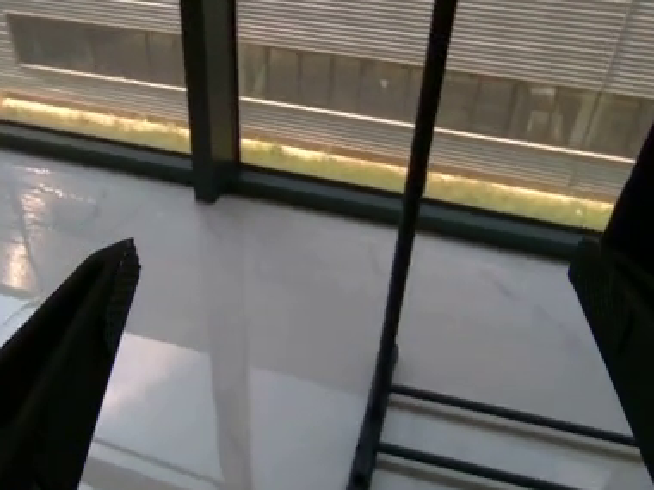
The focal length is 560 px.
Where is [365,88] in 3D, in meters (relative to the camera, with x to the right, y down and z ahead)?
(0.089, -0.359, 1.315)

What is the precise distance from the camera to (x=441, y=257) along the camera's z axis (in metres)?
1.26

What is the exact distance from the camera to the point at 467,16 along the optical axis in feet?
3.97

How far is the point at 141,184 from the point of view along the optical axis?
1.38m

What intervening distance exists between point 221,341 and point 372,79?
2.277ft

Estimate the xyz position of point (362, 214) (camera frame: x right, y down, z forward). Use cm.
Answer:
(8.5, -7.3, 136.7)

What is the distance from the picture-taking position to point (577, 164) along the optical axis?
132.9 cm

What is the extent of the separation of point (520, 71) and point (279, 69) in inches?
21.03

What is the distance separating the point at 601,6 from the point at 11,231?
1283mm

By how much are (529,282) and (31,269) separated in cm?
101.8

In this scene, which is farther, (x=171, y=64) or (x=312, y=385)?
(x=171, y=64)

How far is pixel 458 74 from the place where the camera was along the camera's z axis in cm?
127.7

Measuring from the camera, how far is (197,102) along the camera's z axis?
3.931 feet

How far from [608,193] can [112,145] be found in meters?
1.24

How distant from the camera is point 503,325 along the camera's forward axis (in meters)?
1.10

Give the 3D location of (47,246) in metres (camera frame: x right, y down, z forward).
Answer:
(-0.579, 0.004, 1.146)

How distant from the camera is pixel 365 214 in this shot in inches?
53.78

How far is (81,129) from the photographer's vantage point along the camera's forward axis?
1.49 metres

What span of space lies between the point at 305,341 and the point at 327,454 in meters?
0.23

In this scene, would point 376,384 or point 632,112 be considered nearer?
point 376,384
